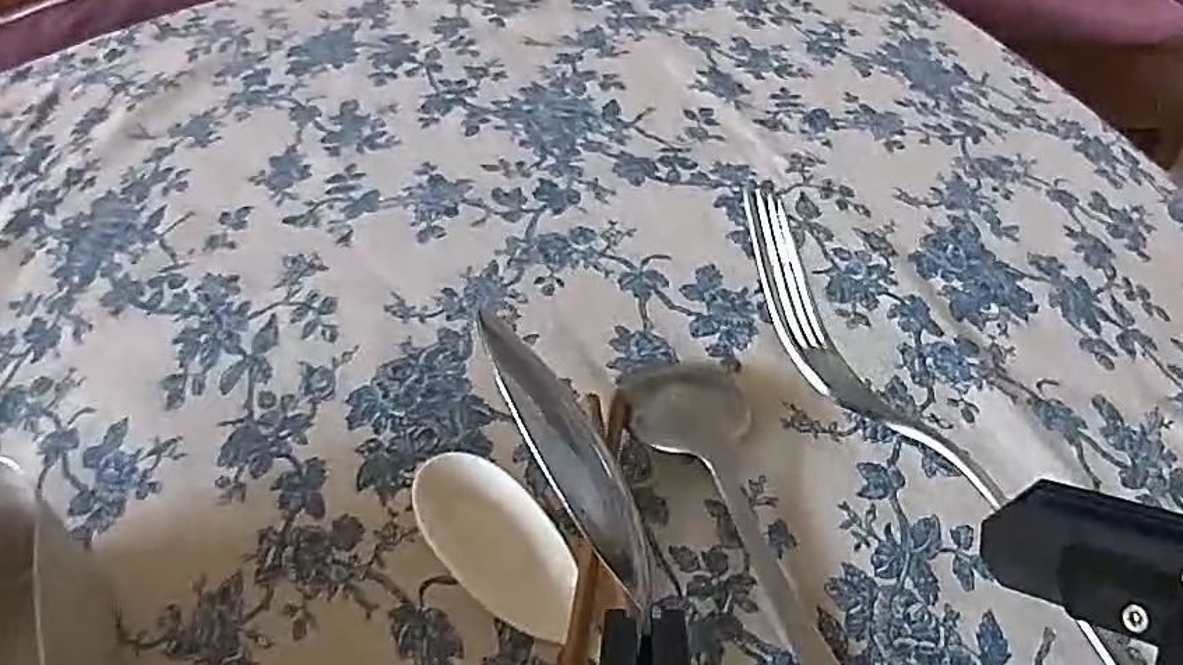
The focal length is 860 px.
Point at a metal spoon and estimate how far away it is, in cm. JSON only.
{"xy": [687, 408], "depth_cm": 28.5}
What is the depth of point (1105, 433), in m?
0.289
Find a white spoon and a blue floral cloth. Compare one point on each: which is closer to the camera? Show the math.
White spoon: pixel (502, 546), depth ≈ 23.8 cm
Blue floral cloth: pixel (192, 263), depth ≈ 32.6 cm
Depths: 23.8 < 32.6
Answer: white spoon
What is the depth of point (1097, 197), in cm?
39.8
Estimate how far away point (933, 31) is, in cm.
51.9
